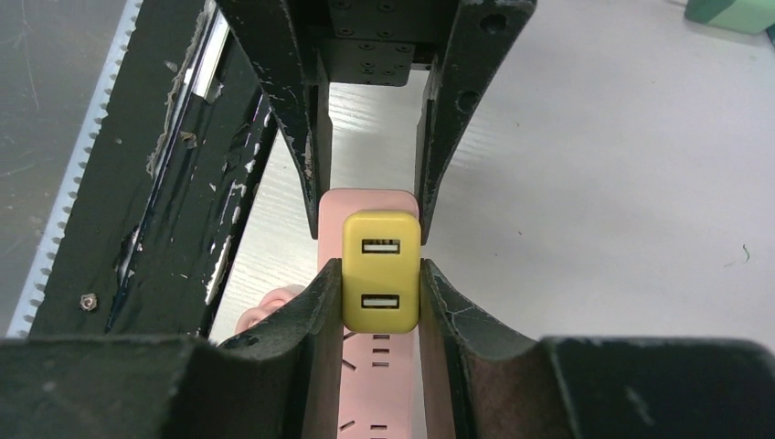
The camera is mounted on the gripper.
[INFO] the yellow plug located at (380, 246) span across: 2.5 centimetres.
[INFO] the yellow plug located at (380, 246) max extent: 4.0 centimetres.
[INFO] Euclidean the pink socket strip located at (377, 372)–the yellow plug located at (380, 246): 5.9 centimetres.
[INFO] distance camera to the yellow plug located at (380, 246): 12.8 centimetres.
